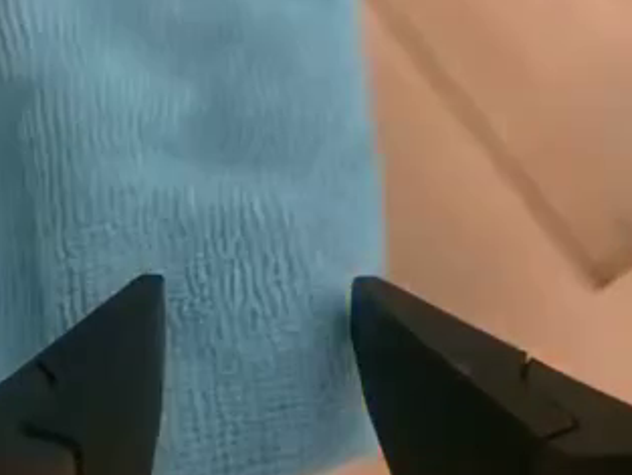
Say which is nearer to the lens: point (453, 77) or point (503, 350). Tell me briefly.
I'd say point (503, 350).
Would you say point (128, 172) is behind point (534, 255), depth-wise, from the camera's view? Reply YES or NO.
NO.
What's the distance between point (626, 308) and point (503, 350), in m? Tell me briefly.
approx 0.084 m
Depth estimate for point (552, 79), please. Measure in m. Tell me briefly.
Depth: 0.154 m.
